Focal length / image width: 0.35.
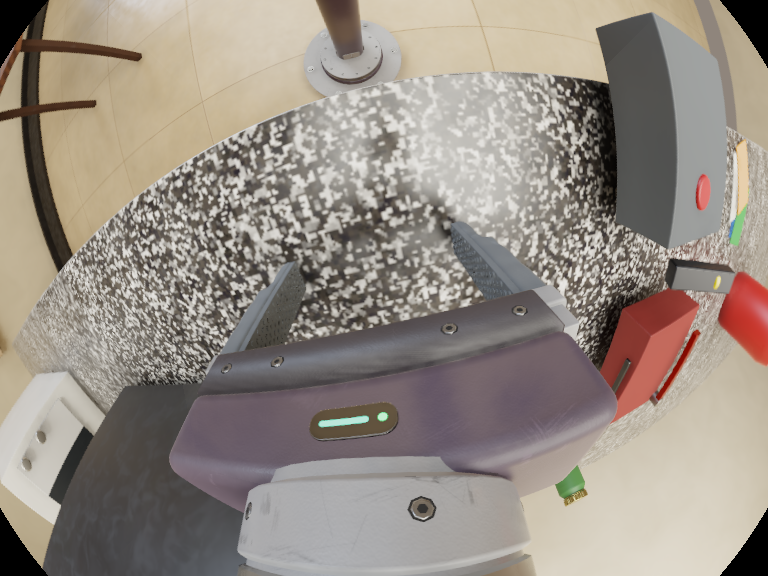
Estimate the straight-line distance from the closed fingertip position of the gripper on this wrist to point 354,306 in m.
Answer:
0.051

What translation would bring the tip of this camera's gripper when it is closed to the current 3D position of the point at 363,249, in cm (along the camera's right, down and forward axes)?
(-0.8, -0.6, 0.7)

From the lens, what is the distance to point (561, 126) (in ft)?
0.476

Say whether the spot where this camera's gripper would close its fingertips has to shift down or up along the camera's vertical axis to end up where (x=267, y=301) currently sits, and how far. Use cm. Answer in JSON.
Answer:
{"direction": "down", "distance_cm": 2.9}

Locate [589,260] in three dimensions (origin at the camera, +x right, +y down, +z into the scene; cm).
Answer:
(19.7, -2.6, 20.2)

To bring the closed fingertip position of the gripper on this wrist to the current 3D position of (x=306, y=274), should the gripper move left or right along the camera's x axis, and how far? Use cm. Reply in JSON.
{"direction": "left", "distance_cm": 5.3}

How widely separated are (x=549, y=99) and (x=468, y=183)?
98mm

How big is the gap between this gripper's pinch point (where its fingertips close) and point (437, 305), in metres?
0.071

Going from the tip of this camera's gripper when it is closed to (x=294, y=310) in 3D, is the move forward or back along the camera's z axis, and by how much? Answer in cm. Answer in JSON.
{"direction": "back", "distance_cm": 2.2}

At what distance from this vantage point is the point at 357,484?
3.1 cm

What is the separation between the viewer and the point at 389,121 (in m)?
0.148

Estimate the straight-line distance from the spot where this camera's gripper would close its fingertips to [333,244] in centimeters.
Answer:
3.2

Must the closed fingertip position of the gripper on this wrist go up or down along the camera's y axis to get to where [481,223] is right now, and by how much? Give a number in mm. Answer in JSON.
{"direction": "up", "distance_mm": 26}

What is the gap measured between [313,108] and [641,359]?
36.3 centimetres

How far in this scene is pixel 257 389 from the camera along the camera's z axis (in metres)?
0.064

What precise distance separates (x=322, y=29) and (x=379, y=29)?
0.226 metres

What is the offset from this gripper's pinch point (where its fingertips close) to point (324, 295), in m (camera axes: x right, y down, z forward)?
(-0.041, 0.028, 0.025)

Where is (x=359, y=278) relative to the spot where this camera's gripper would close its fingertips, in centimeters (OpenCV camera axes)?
(-1.2, 1.4, 1.9)

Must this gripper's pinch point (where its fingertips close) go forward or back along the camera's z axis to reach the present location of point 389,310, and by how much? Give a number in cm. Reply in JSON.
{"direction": "forward", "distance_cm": 3.4}

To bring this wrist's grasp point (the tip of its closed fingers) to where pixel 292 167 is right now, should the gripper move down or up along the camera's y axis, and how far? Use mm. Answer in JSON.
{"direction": "up", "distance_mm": 59}
